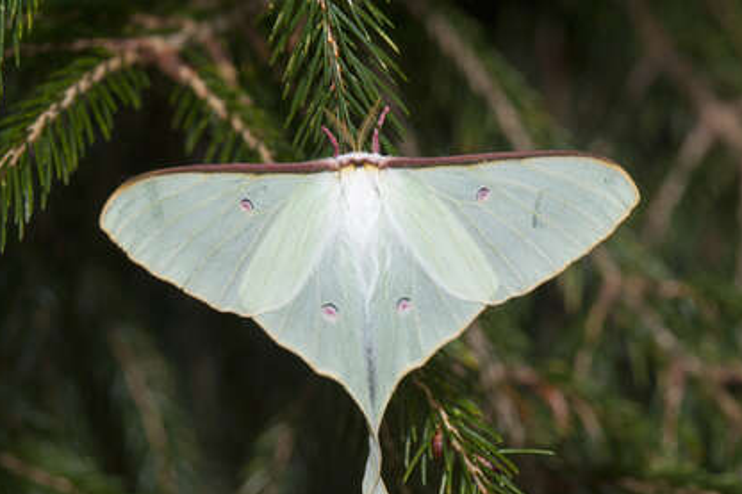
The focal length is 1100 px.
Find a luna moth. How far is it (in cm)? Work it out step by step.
Pixel: (368, 259)
Edges: (132, 259), (625, 216)
Span in the image = sqrt((625 - 132)^2 + (259 - 216)^2) = 495 px
Physical span: about 9.6 cm
Distance = focal length * physical span / span in the image = 1100 * 9.6 / 495 = 21.3 cm
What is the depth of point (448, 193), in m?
0.219
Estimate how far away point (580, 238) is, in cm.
21.2
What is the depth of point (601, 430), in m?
0.285
